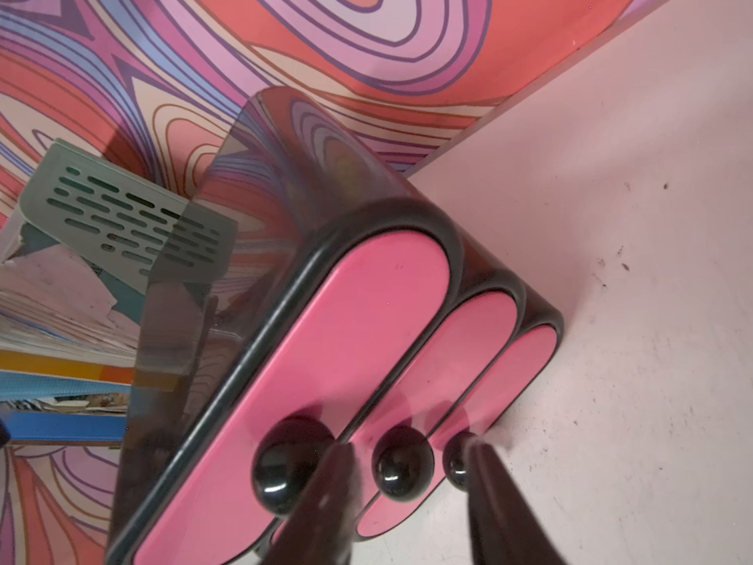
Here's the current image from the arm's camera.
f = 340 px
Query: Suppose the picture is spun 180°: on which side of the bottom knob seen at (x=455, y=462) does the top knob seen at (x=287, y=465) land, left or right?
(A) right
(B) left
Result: A
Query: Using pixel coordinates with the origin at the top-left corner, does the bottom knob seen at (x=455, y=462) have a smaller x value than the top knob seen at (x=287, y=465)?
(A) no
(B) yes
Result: A
